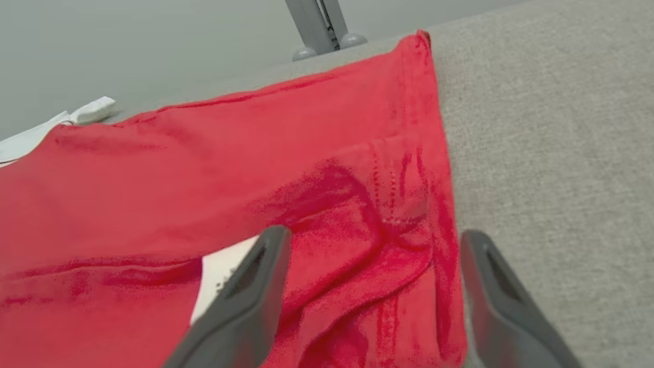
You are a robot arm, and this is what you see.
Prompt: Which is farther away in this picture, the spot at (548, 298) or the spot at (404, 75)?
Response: the spot at (404, 75)

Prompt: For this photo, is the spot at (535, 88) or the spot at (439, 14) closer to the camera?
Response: the spot at (535, 88)

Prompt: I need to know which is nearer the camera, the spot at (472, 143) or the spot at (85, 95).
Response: the spot at (472, 143)

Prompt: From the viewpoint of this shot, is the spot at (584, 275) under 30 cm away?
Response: yep

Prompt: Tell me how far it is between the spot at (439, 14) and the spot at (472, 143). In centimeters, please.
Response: 43.1 cm

